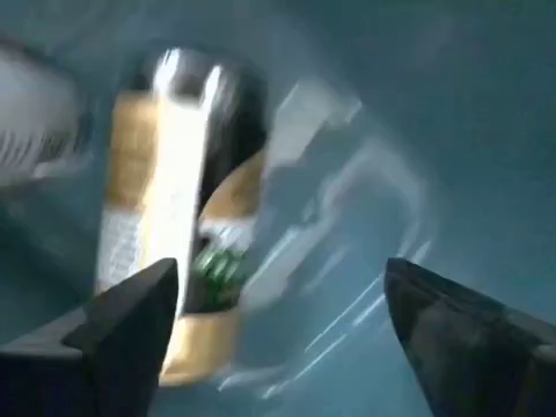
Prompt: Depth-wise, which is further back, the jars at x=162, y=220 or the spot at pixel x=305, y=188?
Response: spot at pixel x=305, y=188

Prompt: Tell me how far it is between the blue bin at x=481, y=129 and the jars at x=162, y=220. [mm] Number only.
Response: 167

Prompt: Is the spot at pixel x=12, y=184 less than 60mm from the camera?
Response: No.

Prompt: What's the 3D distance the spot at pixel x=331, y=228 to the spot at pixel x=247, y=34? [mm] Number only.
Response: 101

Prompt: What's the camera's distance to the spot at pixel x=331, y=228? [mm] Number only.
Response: 192

